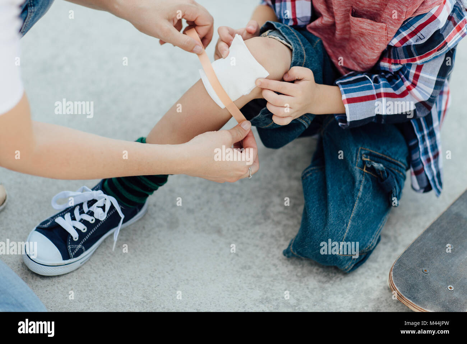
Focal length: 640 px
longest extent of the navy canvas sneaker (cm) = 19.5
